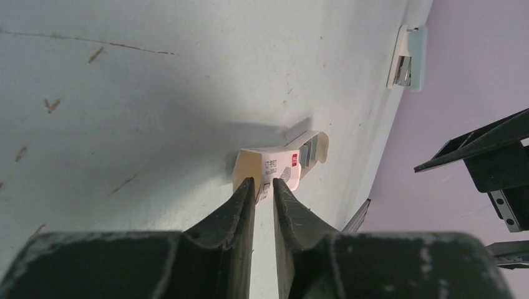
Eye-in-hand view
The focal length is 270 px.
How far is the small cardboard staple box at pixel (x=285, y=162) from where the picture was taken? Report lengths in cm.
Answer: 17
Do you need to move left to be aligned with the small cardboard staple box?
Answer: no
